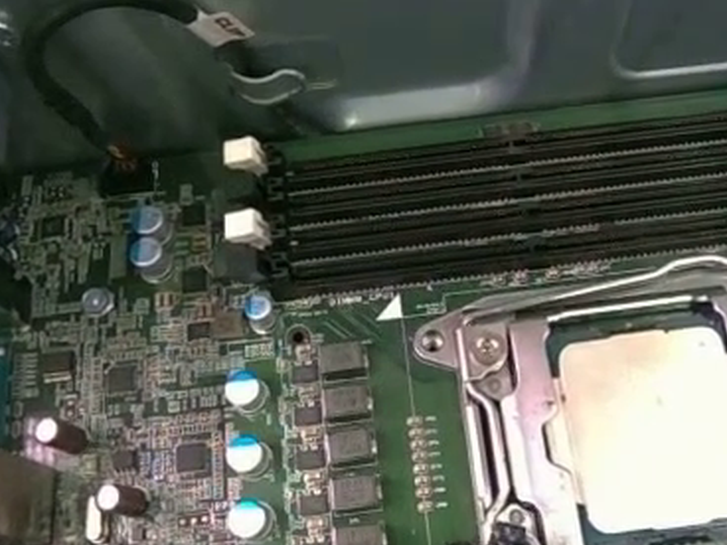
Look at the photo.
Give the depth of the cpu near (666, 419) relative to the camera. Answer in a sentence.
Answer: The camera sees the cpu near (666, 419) at a depth of 169 millimeters.
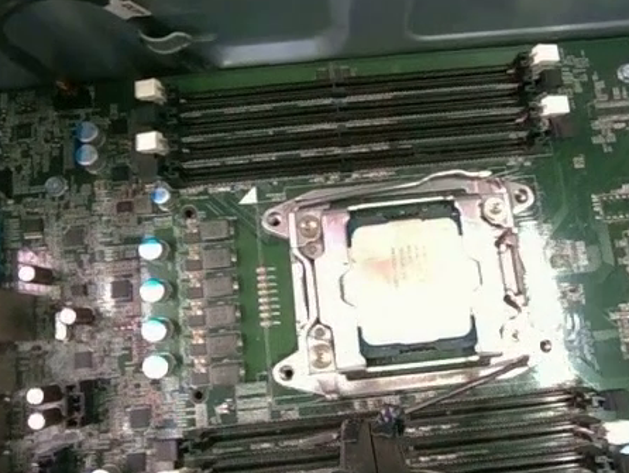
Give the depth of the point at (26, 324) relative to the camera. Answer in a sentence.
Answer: The camera sees the point at (26, 324) at a depth of 204 millimeters.
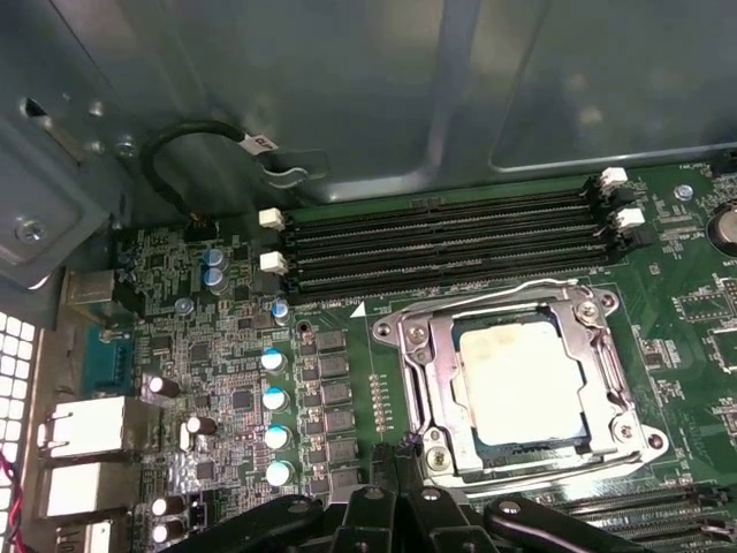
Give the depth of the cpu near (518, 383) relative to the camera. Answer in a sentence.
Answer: The camera sees the cpu near (518, 383) at a depth of 171 millimeters.
